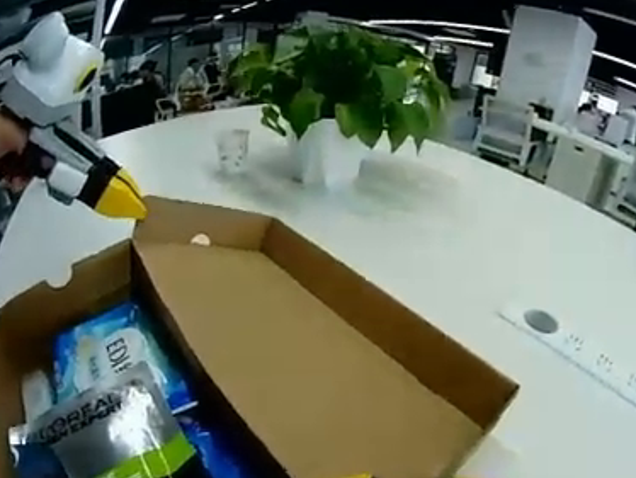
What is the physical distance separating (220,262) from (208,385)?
160mm

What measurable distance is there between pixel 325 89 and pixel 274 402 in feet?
1.531

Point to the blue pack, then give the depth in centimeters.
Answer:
[104,358], 24.1 centimeters

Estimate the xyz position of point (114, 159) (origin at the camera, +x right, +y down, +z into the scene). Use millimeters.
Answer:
(-616, -261, 939)

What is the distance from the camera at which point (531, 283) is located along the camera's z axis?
1.294 feet

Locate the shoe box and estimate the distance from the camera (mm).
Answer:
(274, 366), 197 mm

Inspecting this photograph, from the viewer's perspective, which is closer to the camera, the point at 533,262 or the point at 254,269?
the point at 254,269

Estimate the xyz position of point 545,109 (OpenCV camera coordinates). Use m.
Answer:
(3.071, -2.051, 4.231)

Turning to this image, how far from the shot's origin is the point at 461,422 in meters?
0.201

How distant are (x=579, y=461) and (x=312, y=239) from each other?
15.46 inches

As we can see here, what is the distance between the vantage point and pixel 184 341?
7.51 inches

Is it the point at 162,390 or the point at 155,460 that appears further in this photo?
the point at 162,390

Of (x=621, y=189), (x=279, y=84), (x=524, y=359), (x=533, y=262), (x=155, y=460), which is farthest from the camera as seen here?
(x=621, y=189)

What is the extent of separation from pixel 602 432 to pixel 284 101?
595 mm

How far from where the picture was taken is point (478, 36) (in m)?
5.014

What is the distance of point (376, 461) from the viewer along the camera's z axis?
14.4 cm

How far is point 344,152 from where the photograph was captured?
62.7cm

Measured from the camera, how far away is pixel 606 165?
2258mm

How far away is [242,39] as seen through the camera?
18.867 feet
